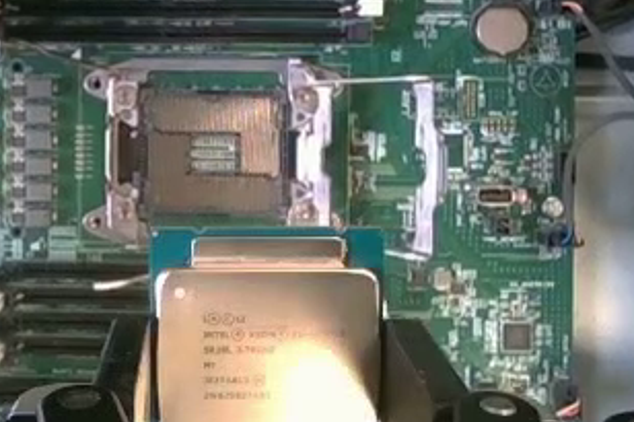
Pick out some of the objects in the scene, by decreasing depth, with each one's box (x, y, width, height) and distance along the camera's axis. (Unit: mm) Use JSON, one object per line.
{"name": "black RAM slot", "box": [8, 329, 99, 29], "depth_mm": 324}
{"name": "black RAM slot", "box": [0, 259, 148, 19], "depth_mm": 323}
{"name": "black RAM slot", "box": [2, 278, 146, 25], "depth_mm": 323}
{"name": "black RAM slot", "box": [4, 303, 144, 22], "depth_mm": 323}
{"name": "metal CPU socket", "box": [84, 58, 247, 185], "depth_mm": 317}
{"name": "black RAM slot", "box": [4, 21, 369, 24], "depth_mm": 307}

